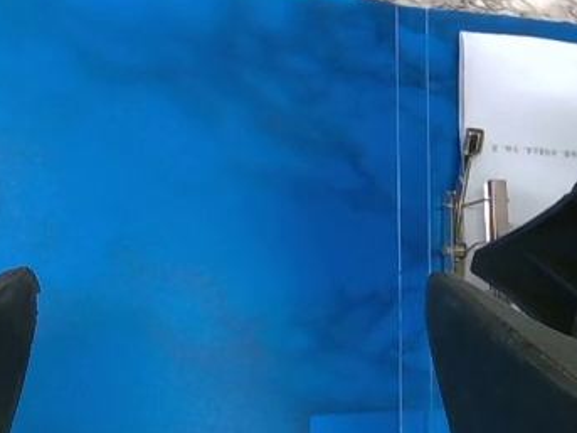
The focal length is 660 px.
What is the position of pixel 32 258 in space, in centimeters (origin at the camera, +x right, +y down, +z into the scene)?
(-12.3, 2.0, 31.1)

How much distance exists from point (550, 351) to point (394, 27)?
11.90 inches

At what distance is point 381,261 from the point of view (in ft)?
1.166

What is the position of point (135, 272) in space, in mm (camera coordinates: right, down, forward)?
(-75, 27, 322)

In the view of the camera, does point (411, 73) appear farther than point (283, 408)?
Yes

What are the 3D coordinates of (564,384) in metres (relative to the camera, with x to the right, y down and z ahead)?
(0.035, 0.021, 0.086)

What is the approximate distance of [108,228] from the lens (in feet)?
1.054

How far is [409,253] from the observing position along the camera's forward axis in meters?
0.360

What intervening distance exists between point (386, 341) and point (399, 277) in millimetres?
35

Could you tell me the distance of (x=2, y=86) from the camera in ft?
1.035

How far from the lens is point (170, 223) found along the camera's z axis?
329 mm

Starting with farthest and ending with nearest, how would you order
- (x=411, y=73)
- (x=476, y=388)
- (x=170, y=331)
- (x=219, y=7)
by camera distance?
(x=411, y=73), (x=219, y=7), (x=170, y=331), (x=476, y=388)

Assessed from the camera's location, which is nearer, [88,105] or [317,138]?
[88,105]

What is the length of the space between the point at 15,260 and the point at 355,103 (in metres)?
0.193

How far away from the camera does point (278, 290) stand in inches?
13.37

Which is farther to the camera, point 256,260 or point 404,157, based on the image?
point 404,157

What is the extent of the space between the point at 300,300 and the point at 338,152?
0.082 metres

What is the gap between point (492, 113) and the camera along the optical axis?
37.7cm

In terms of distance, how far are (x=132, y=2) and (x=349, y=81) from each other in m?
0.123

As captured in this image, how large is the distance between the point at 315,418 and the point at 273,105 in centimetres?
16.3

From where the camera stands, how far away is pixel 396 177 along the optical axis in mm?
363

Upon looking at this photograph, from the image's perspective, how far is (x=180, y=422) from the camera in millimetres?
320

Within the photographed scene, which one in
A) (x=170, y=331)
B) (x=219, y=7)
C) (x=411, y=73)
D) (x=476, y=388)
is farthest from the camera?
(x=411, y=73)
